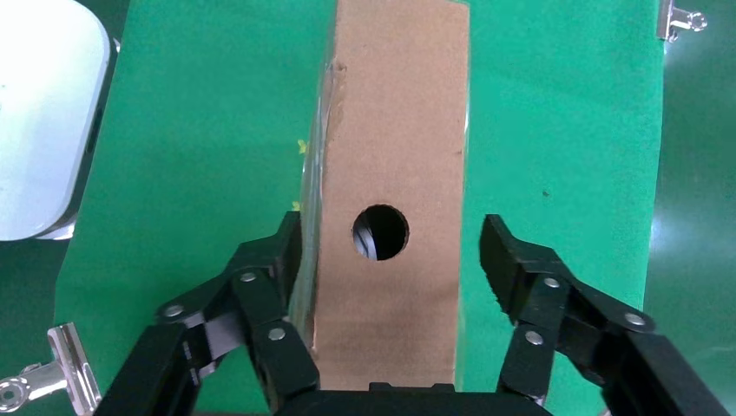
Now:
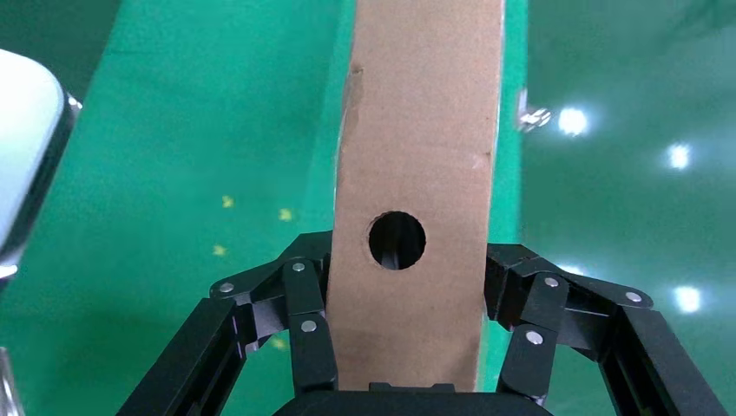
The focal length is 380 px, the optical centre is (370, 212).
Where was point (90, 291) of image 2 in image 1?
[155, 260]
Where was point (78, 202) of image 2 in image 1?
[132, 153]
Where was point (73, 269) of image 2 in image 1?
[134, 233]
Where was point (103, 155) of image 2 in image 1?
[155, 93]
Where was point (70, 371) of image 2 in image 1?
hidden
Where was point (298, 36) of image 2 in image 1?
out of view
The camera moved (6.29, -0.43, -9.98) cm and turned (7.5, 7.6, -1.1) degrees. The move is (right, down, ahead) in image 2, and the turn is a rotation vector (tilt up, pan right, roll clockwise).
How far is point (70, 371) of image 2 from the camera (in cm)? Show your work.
Same point in image 1: hidden, so can't triangulate
Depth: about 37.6 cm
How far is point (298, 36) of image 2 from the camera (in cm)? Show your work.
Same point in image 1: out of view, so can't triangulate
Depth: about 50.0 cm
